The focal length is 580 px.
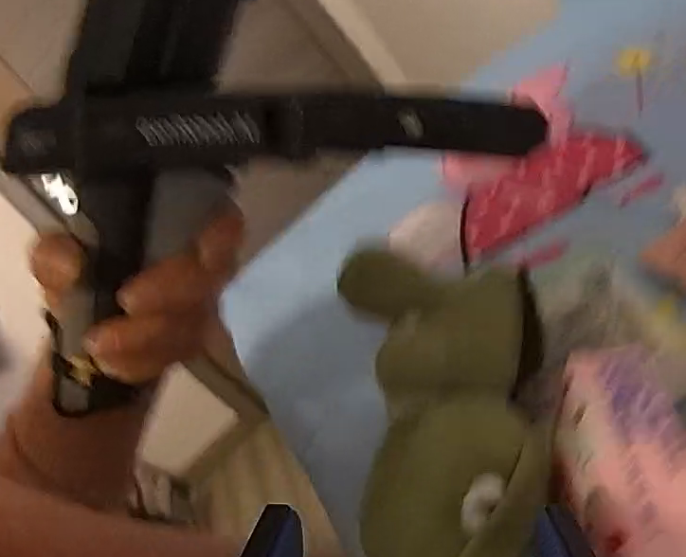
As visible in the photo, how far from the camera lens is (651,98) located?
0.318m

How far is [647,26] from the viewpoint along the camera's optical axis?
405 mm

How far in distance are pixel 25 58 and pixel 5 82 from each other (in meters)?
0.076

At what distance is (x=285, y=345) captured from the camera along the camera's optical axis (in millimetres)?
367

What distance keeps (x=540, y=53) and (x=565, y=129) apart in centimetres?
17.2

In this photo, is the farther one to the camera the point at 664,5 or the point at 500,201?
the point at 664,5

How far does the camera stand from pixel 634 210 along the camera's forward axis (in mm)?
252

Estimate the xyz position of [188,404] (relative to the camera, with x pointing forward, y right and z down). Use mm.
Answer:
(1623, -452, 349)

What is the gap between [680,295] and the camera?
0.662 feet

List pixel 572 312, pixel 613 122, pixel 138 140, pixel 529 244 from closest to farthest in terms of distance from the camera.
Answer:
pixel 138 140 → pixel 572 312 → pixel 529 244 → pixel 613 122

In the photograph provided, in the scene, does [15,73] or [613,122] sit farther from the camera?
[15,73]

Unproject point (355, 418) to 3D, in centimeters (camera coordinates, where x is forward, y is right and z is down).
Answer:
(27.4, 0.6, 6.6)

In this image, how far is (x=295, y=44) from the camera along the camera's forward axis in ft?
4.578

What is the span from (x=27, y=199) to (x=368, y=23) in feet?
3.074

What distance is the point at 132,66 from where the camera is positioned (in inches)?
4.87

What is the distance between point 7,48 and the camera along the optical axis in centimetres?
121.4

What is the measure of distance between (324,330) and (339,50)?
123.9cm

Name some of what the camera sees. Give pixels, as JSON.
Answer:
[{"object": "green plush", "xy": [454, 441]}, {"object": "pink packet", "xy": [643, 460]}]
